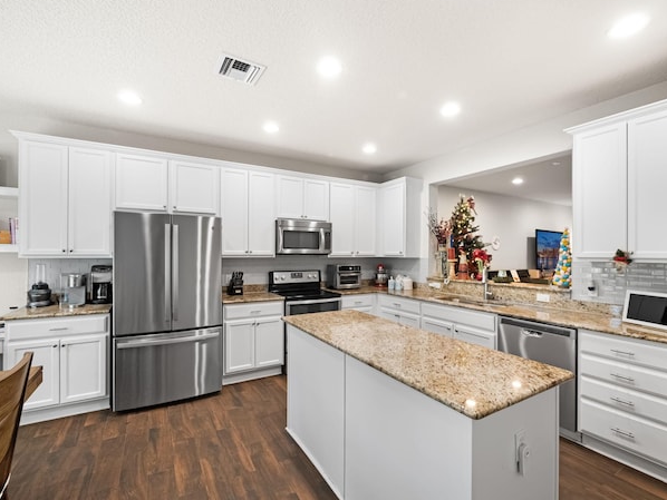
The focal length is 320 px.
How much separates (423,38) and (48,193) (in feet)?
11.2

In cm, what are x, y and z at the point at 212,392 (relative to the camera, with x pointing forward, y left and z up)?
(326, 122, -144)

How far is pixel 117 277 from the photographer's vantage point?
286 cm

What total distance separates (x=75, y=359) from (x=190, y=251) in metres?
1.31

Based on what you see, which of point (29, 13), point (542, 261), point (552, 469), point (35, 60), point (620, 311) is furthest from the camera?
point (542, 261)

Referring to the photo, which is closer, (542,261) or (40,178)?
(40,178)

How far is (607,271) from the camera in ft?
9.07

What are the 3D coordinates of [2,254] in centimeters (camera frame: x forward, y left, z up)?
(308, 316, -4)

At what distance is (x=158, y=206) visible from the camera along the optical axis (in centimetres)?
341

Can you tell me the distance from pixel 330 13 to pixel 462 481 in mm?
2240

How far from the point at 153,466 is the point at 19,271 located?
244 cm

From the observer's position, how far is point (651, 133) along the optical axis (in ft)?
7.44

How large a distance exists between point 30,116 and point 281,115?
2458mm

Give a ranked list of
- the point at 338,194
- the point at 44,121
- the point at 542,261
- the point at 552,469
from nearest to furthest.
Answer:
the point at 552,469 < the point at 44,121 < the point at 338,194 < the point at 542,261

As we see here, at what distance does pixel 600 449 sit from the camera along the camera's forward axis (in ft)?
7.63

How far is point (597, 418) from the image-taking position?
229 cm

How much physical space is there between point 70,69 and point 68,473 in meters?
2.74

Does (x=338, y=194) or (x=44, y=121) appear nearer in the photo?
(x=44, y=121)

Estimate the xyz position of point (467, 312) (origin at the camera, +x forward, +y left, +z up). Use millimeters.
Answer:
(3277, -1359, -632)

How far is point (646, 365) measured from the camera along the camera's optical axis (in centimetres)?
208

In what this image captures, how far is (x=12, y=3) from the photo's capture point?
5.56 ft

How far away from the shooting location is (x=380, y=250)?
4.89 metres
